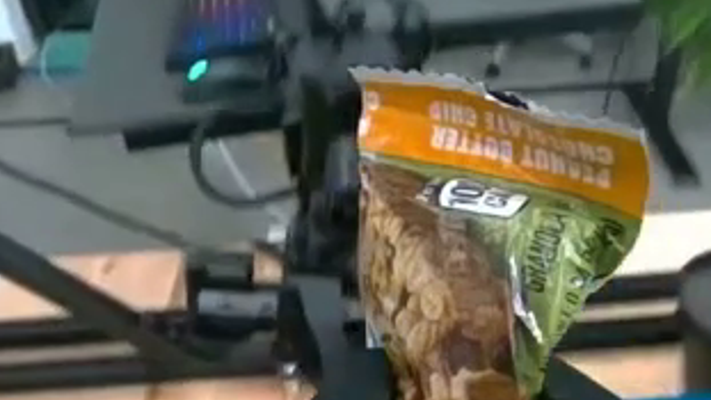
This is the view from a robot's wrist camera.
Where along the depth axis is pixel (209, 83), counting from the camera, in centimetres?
92.3 cm
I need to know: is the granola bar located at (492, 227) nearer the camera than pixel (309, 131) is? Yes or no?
yes
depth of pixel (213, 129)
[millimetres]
919 mm
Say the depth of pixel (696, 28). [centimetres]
39.8 cm
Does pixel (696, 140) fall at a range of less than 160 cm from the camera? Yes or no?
no
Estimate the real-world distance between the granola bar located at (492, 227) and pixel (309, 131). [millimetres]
371 mm
